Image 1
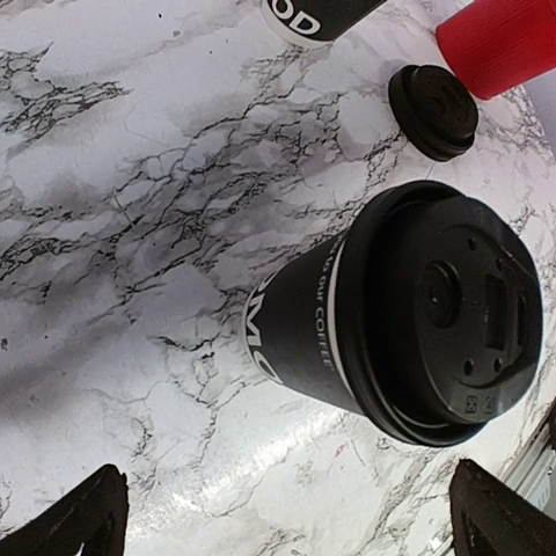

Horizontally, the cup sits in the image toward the right.
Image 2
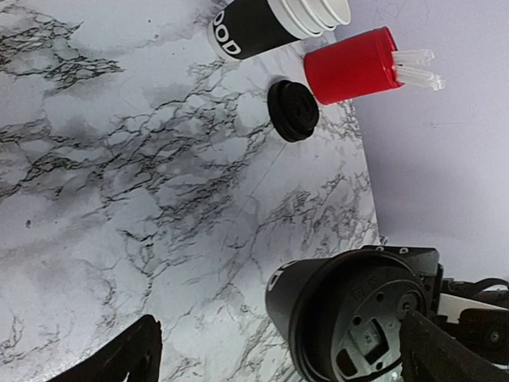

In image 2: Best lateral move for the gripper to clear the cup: left.
